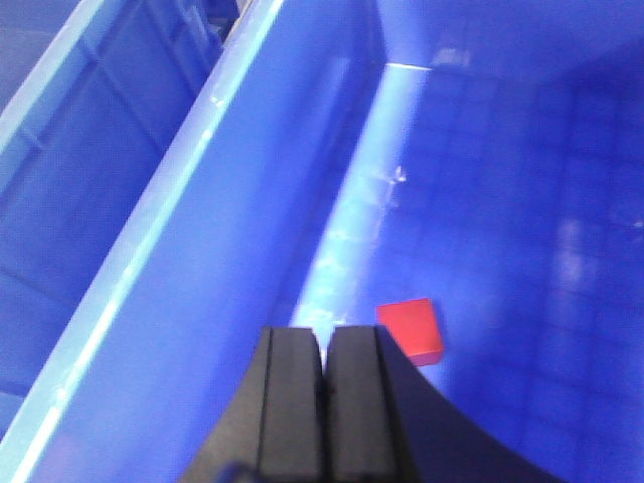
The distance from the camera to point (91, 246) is 34.6 cm.
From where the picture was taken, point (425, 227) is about 39.5 cm away.
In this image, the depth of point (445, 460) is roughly 6.7 cm.
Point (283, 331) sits 10.3 cm from the camera.
